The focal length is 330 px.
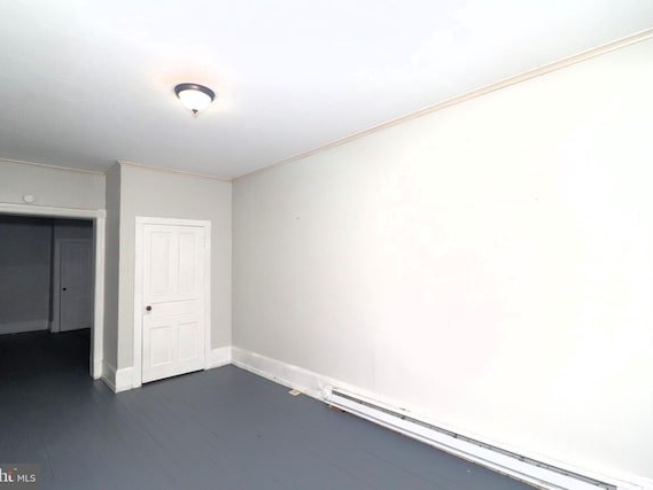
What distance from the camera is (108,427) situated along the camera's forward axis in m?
3.03

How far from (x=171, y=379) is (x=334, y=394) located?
2255 millimetres

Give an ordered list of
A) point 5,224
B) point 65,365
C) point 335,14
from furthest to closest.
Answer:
point 5,224, point 65,365, point 335,14

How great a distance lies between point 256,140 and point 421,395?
2811 millimetres

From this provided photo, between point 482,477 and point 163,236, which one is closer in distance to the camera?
point 482,477

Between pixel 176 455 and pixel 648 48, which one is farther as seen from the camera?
pixel 176 455

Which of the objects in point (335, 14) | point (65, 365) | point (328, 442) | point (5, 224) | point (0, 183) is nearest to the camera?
point (335, 14)

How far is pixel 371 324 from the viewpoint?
3.13 m

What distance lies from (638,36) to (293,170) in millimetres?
3037

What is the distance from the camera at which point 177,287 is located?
4.43 metres

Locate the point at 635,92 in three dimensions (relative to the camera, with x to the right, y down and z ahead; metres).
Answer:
(1.73, -0.86, 1.87)

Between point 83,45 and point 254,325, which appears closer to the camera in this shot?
point 83,45

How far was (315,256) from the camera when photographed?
368 centimetres

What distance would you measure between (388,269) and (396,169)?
35.0 inches

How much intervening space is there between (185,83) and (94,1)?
2.37ft

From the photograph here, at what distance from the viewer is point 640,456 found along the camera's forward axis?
1.84 metres

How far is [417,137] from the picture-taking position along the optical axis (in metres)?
2.82

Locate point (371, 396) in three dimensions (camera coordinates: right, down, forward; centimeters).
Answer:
(42, 141, 310)

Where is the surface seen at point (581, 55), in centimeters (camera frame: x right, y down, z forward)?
(155, -115, 202)

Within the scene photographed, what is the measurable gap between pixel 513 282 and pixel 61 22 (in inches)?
119

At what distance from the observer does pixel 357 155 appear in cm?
328

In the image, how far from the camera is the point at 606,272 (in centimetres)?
194

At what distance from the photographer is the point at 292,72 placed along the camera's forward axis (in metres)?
2.18
